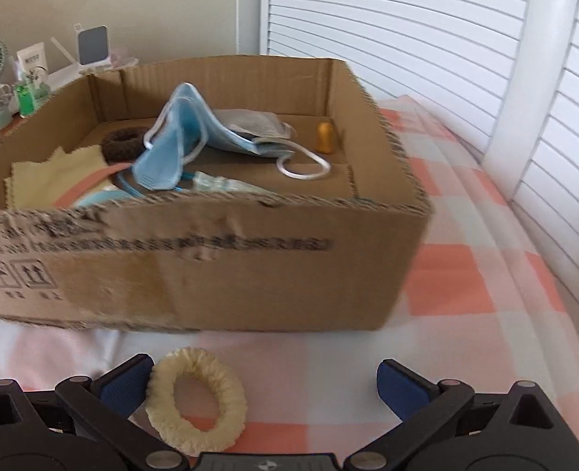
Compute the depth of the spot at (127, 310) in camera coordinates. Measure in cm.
13.7 centimetres, roughly.
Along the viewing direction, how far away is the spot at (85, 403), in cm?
Close to 7.1 centimetres.
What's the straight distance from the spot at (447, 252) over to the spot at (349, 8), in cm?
48.7 centimetres or so.
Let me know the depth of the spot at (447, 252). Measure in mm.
Depth: 203 millimetres.
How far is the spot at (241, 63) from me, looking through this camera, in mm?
289 millimetres.
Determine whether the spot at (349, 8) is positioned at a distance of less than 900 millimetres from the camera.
Yep.
